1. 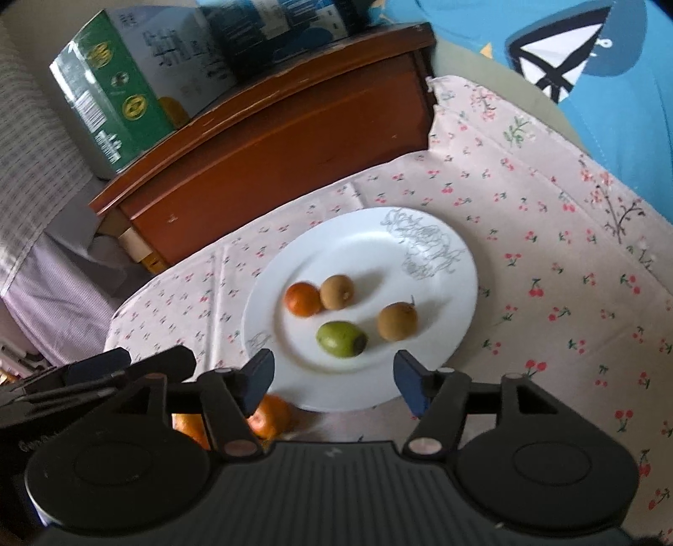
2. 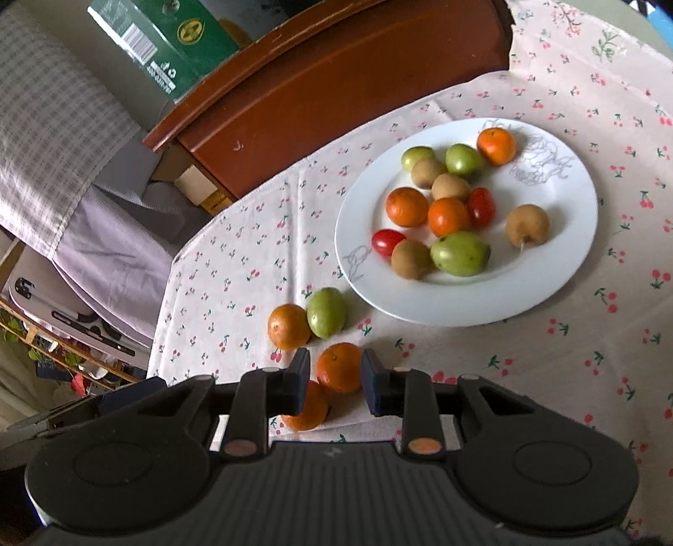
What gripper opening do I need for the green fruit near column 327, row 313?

Approximately 2.9 centimetres.

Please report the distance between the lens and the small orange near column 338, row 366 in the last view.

Estimated at 17.8 centimetres.

